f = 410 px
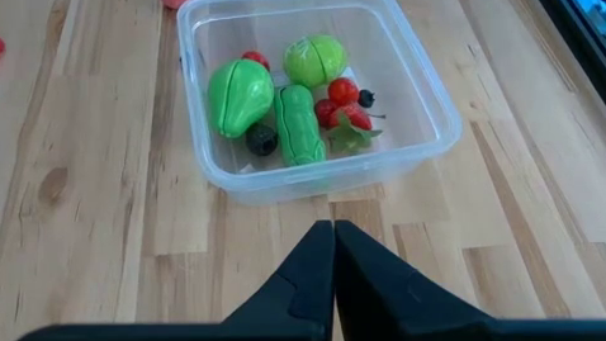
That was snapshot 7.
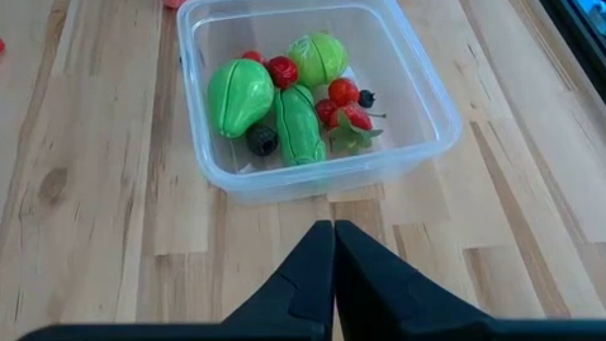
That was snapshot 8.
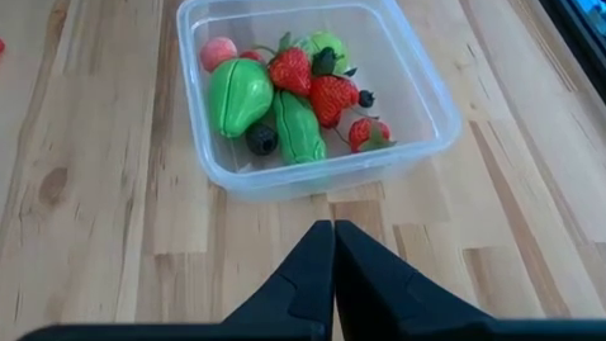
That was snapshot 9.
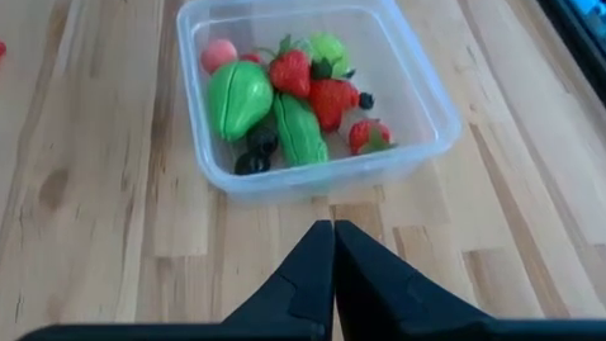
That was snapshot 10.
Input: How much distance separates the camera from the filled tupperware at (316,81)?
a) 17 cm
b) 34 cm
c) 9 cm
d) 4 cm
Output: b) 34 cm
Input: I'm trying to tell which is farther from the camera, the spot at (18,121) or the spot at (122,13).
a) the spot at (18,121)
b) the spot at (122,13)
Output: b) the spot at (122,13)
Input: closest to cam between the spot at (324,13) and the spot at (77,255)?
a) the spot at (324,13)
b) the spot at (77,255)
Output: b) the spot at (77,255)
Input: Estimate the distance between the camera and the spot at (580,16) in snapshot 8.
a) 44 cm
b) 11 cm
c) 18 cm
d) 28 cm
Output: a) 44 cm
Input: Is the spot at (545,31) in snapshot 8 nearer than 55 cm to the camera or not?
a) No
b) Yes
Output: b) Yes
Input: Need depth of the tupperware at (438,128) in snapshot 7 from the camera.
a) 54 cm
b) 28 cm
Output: b) 28 cm
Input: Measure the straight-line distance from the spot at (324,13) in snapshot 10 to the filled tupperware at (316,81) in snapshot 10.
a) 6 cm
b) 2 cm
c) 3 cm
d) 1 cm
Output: a) 6 cm
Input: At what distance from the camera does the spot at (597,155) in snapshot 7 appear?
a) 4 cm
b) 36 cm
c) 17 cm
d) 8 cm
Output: b) 36 cm
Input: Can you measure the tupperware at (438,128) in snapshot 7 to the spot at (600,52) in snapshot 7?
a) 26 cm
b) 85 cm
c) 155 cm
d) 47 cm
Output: a) 26 cm
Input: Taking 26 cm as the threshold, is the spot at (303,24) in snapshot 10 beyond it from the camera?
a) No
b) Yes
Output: b) Yes
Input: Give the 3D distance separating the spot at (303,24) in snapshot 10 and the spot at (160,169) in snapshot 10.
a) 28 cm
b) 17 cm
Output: b) 17 cm
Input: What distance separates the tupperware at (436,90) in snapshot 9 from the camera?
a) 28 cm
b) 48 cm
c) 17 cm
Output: a) 28 cm
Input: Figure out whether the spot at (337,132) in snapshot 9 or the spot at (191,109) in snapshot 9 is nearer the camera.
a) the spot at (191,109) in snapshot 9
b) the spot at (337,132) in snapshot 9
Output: a) the spot at (191,109) in snapshot 9
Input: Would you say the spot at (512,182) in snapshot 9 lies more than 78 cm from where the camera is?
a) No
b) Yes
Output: a) No
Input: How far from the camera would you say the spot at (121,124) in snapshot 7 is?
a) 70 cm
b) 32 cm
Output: b) 32 cm
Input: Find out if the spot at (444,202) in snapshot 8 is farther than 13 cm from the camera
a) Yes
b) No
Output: a) Yes
